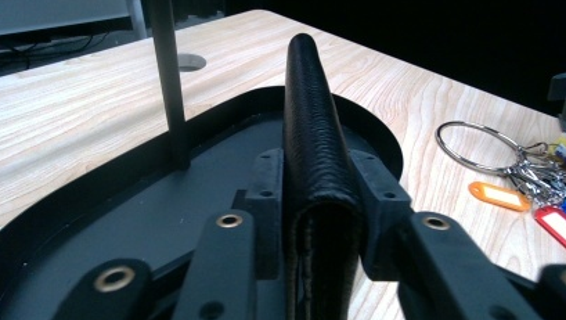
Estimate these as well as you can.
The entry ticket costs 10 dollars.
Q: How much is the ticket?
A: The ticket costs 10 dollars.
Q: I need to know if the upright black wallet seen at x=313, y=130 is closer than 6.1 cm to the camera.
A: No
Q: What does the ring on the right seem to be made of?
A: Shiny metal
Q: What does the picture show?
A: A gripper holds an upright black wallet-like object over a black tray on a light wood-patterned table, with a ring of keys and colored tags to the right.
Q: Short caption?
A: Gripper holding a black wallet
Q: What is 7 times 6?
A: 7 times 6 is 42.
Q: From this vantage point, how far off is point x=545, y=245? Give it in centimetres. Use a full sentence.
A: In this image, the depth of point x=545, y=245 is roughly 22.6 cm.
